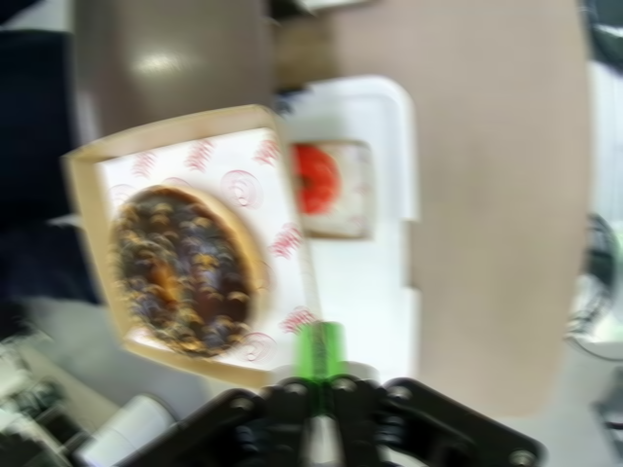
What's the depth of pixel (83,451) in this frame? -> 1959 mm
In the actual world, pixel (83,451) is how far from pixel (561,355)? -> 3028 mm
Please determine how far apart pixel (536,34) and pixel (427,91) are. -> 172 mm
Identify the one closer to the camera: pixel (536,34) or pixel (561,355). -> Pixel (536,34)
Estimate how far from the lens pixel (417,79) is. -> 402 mm
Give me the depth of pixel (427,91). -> 403 mm
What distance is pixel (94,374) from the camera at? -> 3065 mm
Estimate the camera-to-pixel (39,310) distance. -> 3247 mm
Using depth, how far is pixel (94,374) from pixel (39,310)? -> 1110 mm
